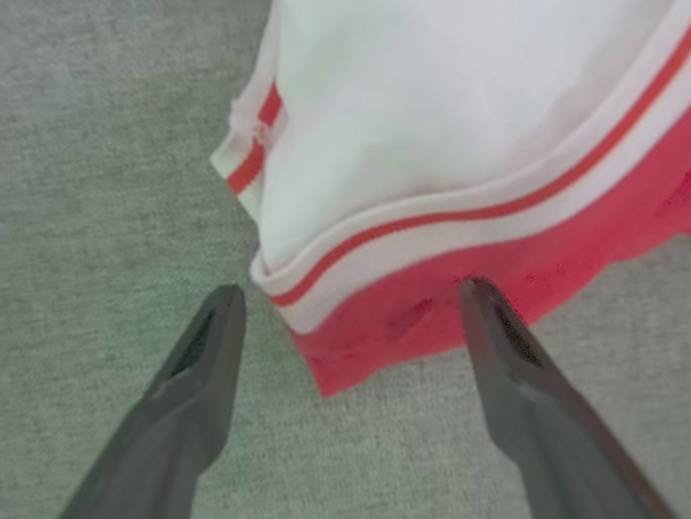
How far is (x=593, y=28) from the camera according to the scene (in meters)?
0.098

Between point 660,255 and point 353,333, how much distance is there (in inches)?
2.82

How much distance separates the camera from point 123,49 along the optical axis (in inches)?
4.16

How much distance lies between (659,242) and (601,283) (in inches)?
0.61

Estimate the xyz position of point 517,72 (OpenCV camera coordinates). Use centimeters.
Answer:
(3.3, -3.6, 10.1)

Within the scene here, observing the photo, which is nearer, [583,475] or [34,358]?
[583,475]

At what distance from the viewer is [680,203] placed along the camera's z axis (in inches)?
4.38

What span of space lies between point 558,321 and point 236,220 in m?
0.076

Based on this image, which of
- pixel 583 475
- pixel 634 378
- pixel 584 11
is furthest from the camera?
pixel 634 378

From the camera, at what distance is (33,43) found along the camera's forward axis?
0.105m

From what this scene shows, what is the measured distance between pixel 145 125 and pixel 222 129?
0.016 meters

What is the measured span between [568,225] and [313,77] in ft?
0.198

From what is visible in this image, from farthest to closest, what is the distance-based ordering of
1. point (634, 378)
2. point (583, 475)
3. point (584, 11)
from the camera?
point (634, 378) → point (584, 11) → point (583, 475)

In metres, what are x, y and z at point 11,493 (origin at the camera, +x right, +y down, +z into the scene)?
(-0.077, 0.054, 0.129)

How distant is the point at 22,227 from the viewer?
4.44 inches

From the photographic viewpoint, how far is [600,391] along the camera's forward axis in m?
0.129

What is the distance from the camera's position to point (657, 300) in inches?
4.84

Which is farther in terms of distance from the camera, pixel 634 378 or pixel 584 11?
pixel 634 378

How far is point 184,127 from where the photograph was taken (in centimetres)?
10.9

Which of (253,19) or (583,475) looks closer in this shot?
(583,475)

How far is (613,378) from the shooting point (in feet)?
0.419

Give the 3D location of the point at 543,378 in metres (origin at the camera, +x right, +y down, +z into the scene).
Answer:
(0.028, 0.017, 0.076)
